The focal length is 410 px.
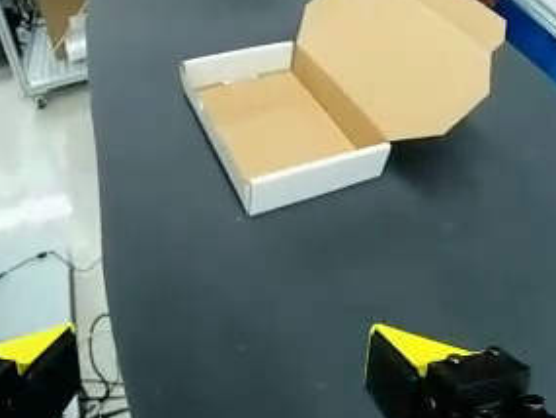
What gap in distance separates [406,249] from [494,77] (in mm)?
378

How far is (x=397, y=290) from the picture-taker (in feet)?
1.07

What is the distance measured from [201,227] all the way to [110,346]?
75.5 cm

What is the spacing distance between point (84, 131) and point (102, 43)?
1.04 meters

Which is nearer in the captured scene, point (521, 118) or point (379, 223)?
point (379, 223)

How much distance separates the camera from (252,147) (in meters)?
0.41

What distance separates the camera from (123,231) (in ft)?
1.11

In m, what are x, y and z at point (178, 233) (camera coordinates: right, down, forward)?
(-0.084, 0.021, 0.343)

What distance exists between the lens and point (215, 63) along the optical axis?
0.45 metres

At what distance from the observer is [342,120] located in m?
0.43

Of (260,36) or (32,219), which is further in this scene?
(32,219)

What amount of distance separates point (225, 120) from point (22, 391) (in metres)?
0.39

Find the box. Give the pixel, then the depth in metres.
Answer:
[315, 94], 0.466 metres

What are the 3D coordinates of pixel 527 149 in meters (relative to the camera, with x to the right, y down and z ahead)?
(0.321, -0.067, 0.450)

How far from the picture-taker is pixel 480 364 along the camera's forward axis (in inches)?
3.16

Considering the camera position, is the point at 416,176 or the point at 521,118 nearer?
the point at 416,176

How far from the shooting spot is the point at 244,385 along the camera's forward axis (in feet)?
0.89

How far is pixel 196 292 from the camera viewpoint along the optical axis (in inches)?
12.24
